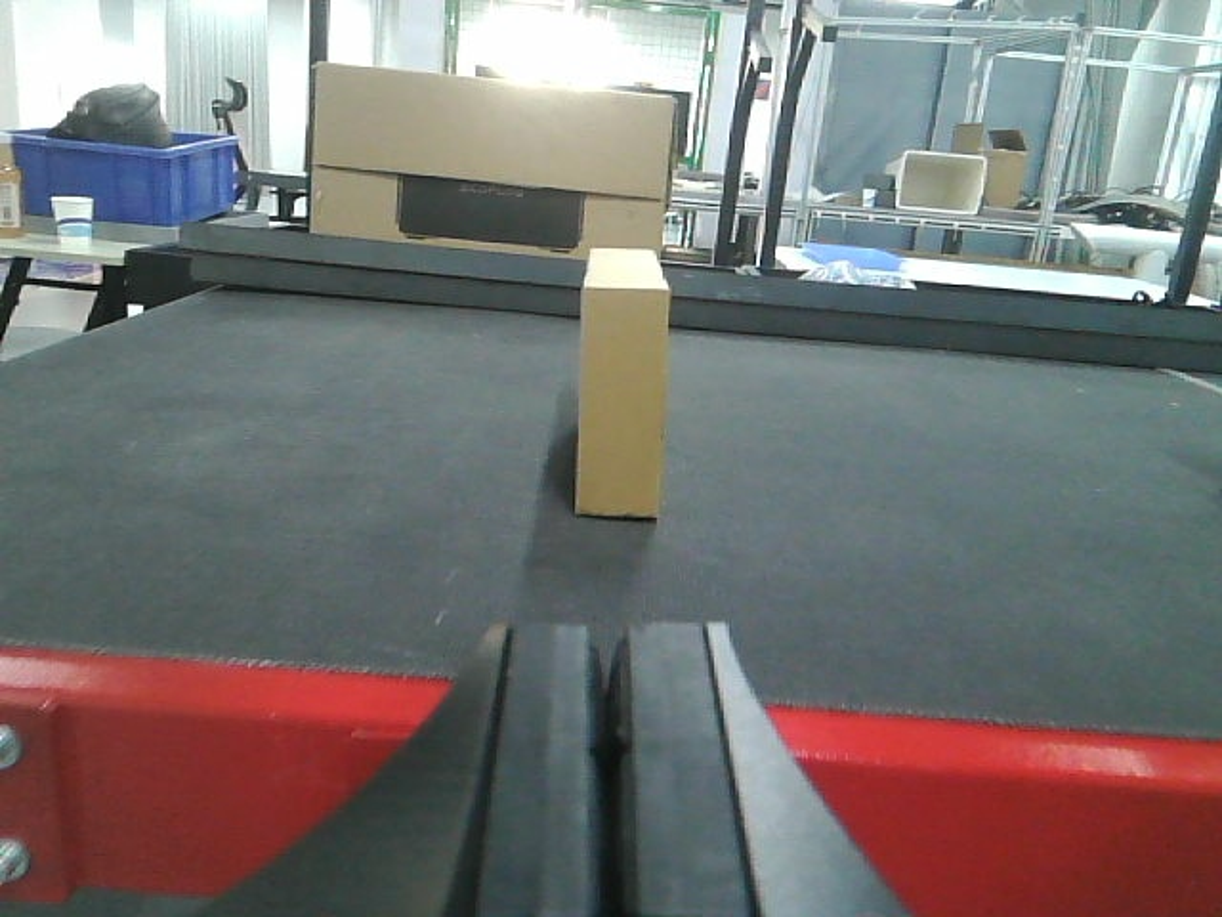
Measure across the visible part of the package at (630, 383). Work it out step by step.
Actual span ≈ 5.3 cm
Endpoints: (580, 382), (668, 384)
Apparent span = sqrt((668 - 580)^2 + (384 - 382)^2) = 88 px
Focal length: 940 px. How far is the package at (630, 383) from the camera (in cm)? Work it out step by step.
Depth = focal length * actual span / apparent span = 940 * 5.3 / 88 = 56.6 cm
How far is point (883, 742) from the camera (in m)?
0.357
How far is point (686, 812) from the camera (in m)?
0.082
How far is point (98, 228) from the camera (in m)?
1.855
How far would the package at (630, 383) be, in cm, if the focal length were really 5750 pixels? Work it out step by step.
Depth = focal length * actual span / apparent span = 5750 * 5.3 / 88 = 346.3 cm
